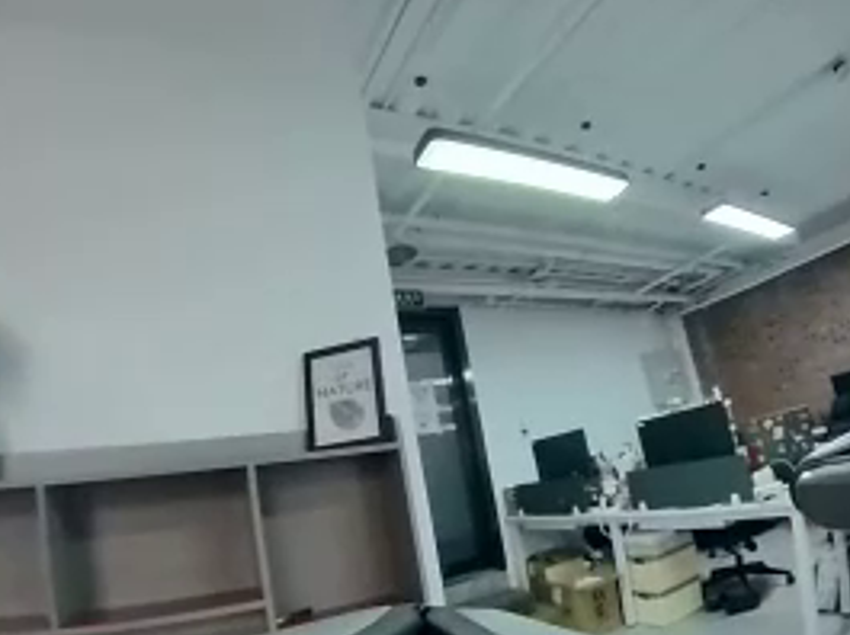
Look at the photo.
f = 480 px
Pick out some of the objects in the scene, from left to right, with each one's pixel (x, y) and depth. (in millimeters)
1. black computer monitor: [562, 457], 3612 mm
2. cardboard box: [591, 601], 2947 mm
3. black computer monitor: [704, 431], 2462 mm
4. black office chair: [732, 591], 2775 mm

